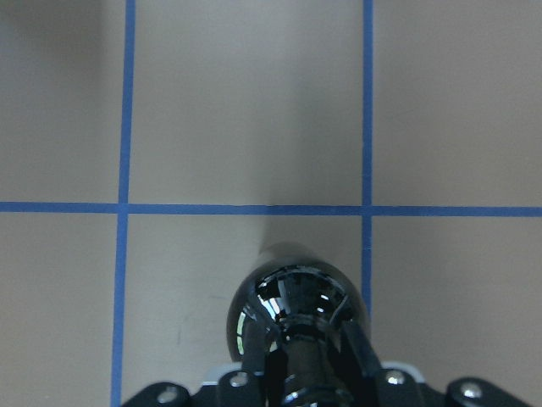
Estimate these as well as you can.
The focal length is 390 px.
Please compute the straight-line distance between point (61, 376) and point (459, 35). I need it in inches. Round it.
~20in

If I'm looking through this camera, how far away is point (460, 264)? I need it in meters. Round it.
~0.39m

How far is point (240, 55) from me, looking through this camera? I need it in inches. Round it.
~16in

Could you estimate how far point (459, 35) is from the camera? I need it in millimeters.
~398mm

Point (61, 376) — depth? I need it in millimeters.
~376mm

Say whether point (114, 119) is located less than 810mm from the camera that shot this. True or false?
True

